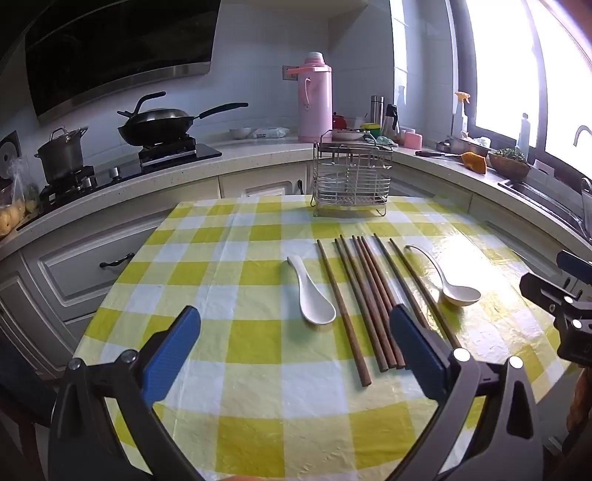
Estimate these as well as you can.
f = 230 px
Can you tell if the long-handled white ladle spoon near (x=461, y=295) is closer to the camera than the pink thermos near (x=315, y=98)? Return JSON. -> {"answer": true}
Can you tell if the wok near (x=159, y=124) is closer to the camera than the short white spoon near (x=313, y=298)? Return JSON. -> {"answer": false}
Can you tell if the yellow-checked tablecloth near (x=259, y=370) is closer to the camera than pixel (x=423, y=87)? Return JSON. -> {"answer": true}
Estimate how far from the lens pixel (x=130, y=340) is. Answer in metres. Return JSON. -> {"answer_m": 0.208}
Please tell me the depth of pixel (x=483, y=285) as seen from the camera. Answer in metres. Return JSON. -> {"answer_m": 0.278}
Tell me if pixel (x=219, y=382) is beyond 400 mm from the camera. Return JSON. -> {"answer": false}
